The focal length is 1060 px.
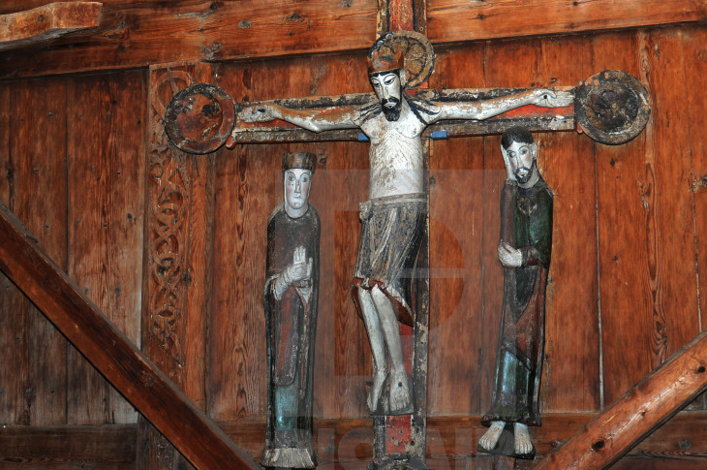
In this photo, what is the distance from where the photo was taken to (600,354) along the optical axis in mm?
4245

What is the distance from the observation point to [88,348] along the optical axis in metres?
4.52

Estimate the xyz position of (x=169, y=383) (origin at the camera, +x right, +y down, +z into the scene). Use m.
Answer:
(-0.76, 0.61, 4.38)

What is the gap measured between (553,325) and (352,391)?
2.95 feet

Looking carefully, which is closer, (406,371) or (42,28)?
(406,371)

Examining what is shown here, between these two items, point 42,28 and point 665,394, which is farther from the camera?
point 42,28

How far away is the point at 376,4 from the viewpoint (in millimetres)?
4744

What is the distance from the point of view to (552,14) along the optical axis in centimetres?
453

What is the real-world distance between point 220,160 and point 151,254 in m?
0.52

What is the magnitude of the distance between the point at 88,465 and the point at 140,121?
5.16 ft

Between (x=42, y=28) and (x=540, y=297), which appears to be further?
(x=42, y=28)

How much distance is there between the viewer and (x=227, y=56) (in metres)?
4.86

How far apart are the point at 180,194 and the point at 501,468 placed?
1858 mm

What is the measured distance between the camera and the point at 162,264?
470 cm

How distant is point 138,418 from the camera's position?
15.1 ft

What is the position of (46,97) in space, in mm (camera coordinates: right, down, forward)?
(-1453, -651, 5110)

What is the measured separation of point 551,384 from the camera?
4271mm

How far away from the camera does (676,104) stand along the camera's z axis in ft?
14.3

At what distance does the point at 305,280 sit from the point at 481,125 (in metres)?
0.97

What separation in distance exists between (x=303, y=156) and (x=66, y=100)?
1.33m

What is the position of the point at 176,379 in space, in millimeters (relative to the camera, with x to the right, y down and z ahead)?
(-765, 626, 4597)
